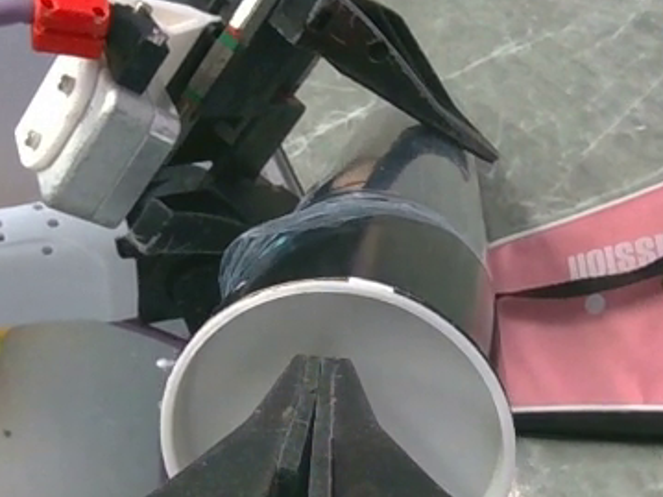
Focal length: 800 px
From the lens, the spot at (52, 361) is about 0.696 metres away.
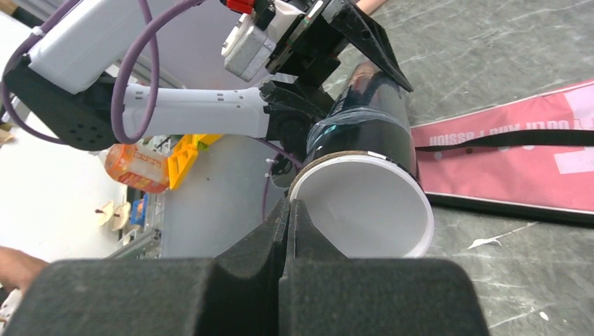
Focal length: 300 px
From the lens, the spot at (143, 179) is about 0.751 metres away.
